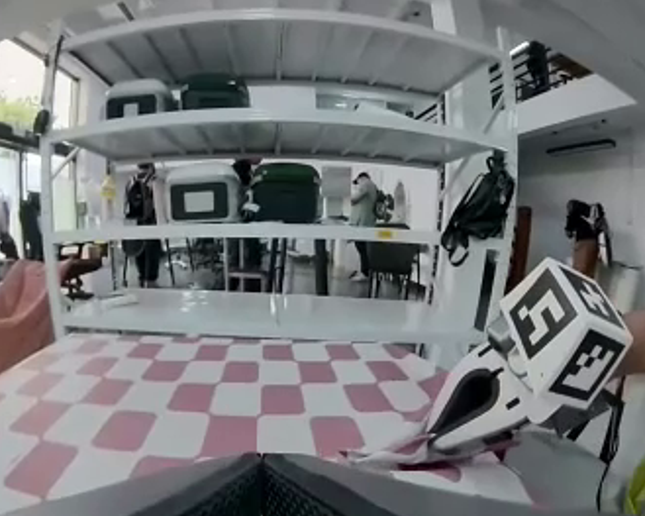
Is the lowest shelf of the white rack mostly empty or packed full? The lowest shelf is mostly empty.
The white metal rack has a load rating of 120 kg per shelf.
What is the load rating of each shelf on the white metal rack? Each shelf is rated for 120 kg.
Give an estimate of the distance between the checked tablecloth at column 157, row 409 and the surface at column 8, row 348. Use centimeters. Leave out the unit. 156
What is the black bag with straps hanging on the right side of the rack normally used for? Carrying belongings
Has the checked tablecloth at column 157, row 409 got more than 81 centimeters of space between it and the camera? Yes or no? No.
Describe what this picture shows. A white gripper with black-and-white square markers rests on a pink and white checked cloth in front of a white metal rack holding pale and dark green boxes, with people in the room behind.
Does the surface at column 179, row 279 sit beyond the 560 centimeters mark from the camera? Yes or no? No.
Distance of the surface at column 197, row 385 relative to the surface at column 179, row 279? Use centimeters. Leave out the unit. 389
